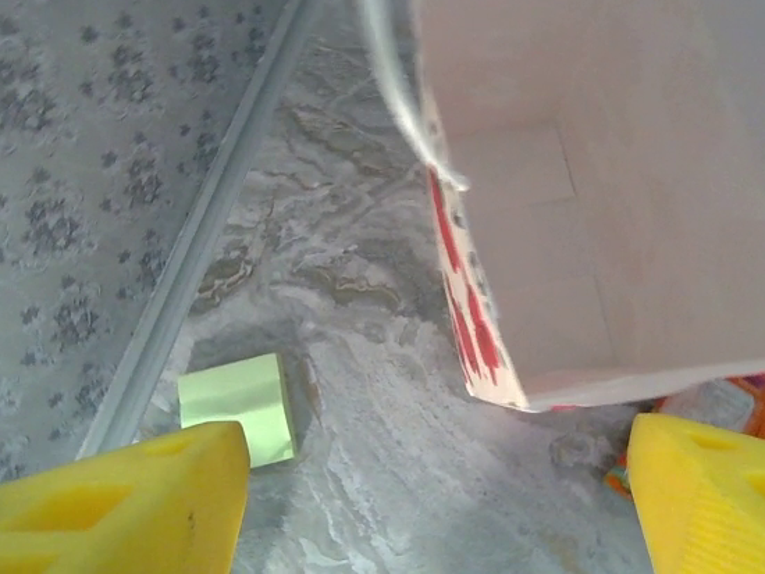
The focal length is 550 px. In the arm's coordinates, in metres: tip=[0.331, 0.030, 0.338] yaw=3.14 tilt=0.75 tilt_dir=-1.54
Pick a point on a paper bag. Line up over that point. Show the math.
Paper bag: at (653, 236)
Going straight down, the gripper lands at: (449, 419)
Offset right in the image: about 0.123 m
Offset up in the image: about 0.103 m
Image right, in the arm's axes = (cos(yaw), sin(yaw)) = (cos(3.14), sin(3.14)) = (-1.000, 0.002)
Image up, in the arm's axes = (-sin(yaw), cos(yaw)) = (-0.002, -1.000)
Move = offset right * image right + offset up * image up = 0.123 * (-1.000, 0.002) + 0.103 * (-0.002, -1.000) = (-0.123, -0.103) m
Goal = tip + move = (0.331, 0.030) + (-0.123, -0.103) = (0.208, -0.073) m
Length of the move = sqrt((-0.123)^2 + (-0.103)^2) = 0.160 m
Already lined up (within 0.02 m)? 0.160 >= 0.02, so no
